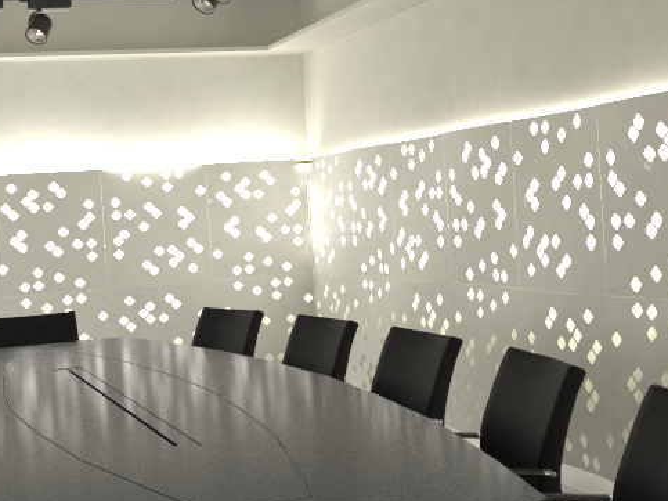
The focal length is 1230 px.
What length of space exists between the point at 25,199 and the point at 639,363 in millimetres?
3717

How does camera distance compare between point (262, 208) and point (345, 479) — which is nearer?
point (345, 479)

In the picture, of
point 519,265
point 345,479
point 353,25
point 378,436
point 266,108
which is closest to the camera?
point 345,479

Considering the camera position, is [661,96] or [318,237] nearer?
[661,96]

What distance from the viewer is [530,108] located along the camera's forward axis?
4.80 metres

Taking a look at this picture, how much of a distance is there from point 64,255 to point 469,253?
2.43m

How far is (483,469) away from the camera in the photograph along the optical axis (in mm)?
2122

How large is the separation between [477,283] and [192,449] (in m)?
2.91

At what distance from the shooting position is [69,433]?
8.85 feet

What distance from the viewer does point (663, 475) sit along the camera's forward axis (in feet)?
7.14

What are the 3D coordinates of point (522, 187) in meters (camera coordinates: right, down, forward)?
(0.72, -0.24, 4.76)

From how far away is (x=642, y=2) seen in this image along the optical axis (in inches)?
161

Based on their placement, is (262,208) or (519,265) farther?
(262,208)

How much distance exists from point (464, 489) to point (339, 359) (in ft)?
6.35

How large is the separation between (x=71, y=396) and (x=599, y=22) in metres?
2.26

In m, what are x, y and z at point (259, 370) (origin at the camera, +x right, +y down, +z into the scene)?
(-0.22, 0.35, 3.61)

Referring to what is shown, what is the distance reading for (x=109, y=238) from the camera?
6642 millimetres

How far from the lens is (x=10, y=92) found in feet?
21.6

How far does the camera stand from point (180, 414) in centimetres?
288

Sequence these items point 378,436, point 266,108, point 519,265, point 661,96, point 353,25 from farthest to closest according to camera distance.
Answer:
point 266,108 > point 353,25 > point 519,265 > point 661,96 > point 378,436

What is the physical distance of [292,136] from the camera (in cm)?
716

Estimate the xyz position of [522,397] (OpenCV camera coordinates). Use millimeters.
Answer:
(431, 339, 2862)

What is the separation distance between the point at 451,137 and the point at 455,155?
0.27 ft
